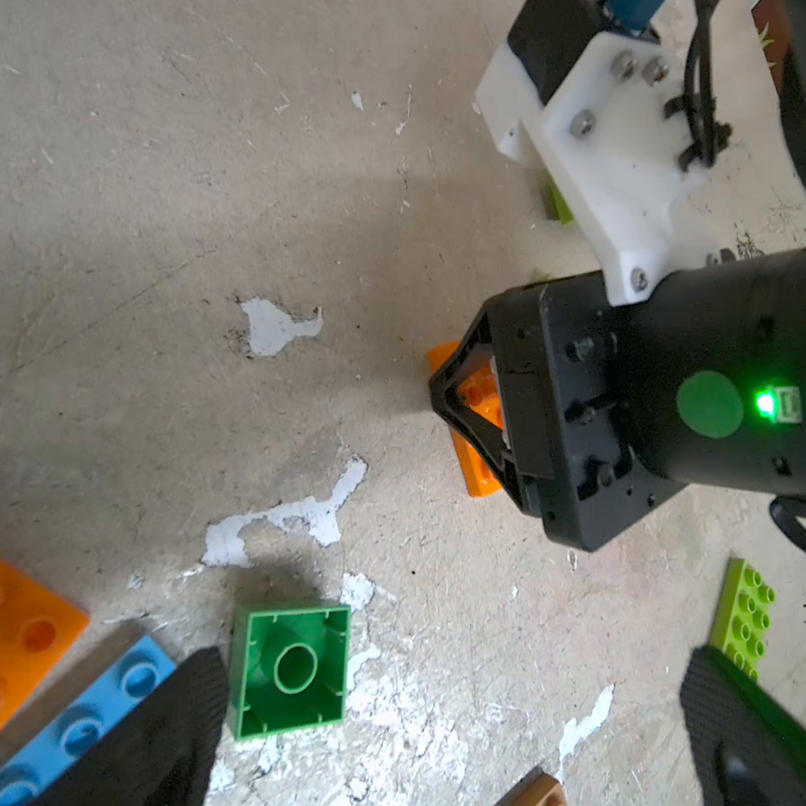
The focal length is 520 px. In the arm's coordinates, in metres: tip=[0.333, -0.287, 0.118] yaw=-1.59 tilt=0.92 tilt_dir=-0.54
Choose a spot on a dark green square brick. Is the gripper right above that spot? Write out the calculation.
Dark green square brick: pixel (292, 666)
Where the gripper would land: (314, 627)
Offset right in the image ≈ -0.006 m
Offset up in the image ≈ -0.010 m
Image right, in the arm's axes = (cos(yaw), sin(yaw)) = (cos(-1.59), sin(-1.59)) = (-0.019, -1.000)
Image up, in the arm's axes = (-sin(yaw), cos(yaw)) = (1.000, -0.019)
Move = offset right * image right + offset up * image up = -0.006 * (-0.019, -1.000) + (-0.010) * (1.000, -0.019) = (-0.010, 0.006) m
Goal = tip + move = (0.333, -0.287) + (-0.010, 0.006) = (0.323, -0.281) m
Distance to move = sqrt((-0.010)^2 + 0.006^2) = 0.012 m
Lined up (within 0.02 m)? 0.012 < 0.02, so yes
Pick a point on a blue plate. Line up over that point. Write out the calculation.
Blue plate: pixel (64, 741)
Where the gripper would land: (314, 627)
Offset right in the image ≈ -0.061 m
Offset up in the image ≈ -0.022 m
Image right, in the arm's axes = (cos(yaw), sin(yaw)) = (cos(-1.59), sin(-1.59)) = (-0.019, -1.000)
Image up, in the arm's axes = (-sin(yaw), cos(yaw)) = (1.000, -0.019)
Move = offset right * image right + offset up * image up = -0.061 * (-0.019, -1.000) + (-0.022) * (1.000, -0.019) = (-0.021, 0.061) m
Goal = tip + move = (0.333, -0.287) + (-0.021, 0.061) = (0.312, -0.226) m
Distance to move = sqrt((-0.021)^2 + 0.061^2) = 0.065 m
Lined up before moving (within 0.02 m)? 0.065 >= 0.02, so no
